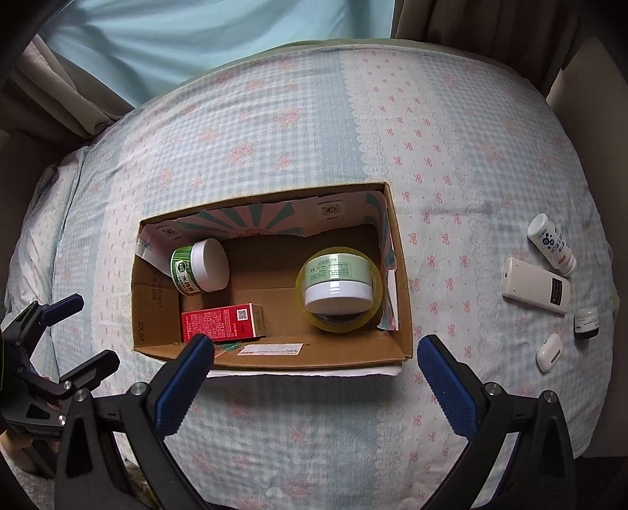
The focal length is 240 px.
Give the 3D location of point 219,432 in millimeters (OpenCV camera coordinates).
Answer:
(-142, 247, 280)

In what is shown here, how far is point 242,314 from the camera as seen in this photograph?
27.3 cm

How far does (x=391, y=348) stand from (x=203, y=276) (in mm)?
222

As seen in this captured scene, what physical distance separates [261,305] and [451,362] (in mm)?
261

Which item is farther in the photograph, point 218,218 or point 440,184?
point 440,184

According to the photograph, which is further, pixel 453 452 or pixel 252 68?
pixel 252 68

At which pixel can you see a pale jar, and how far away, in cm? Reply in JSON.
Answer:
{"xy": [338, 281], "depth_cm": 21.7}

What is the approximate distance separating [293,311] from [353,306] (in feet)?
0.32

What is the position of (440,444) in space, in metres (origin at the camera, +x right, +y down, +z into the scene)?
(0.173, 0.240, 0.229)

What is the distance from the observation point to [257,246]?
32.5cm

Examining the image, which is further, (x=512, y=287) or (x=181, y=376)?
(x=512, y=287)

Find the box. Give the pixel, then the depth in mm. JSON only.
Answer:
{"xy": [401, 276], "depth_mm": 200}

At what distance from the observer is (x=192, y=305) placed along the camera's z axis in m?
0.33

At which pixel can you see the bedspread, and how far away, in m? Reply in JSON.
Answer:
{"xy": [314, 157], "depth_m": 0.340}

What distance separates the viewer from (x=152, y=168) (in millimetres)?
406

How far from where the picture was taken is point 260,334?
28.3cm

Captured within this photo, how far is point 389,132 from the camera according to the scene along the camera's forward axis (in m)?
0.33

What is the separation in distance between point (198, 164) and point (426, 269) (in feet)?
1.38

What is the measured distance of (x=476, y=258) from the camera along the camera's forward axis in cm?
27.6

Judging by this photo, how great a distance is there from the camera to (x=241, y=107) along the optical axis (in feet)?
1.29
